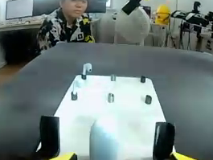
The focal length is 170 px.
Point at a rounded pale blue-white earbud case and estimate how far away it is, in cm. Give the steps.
Position in the image: (103, 146)
Endpoints: (89, 145), (118, 145)
Size in the image = 118 − 89 = 29 px
Actual size ≈ 2.2 cm
Distance = focal length × actual size ÷ size in the image = 170 × 2.2 ÷ 29 = 12.9 cm
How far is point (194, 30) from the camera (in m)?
1.80
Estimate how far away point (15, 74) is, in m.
0.36
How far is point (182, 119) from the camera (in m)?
0.24
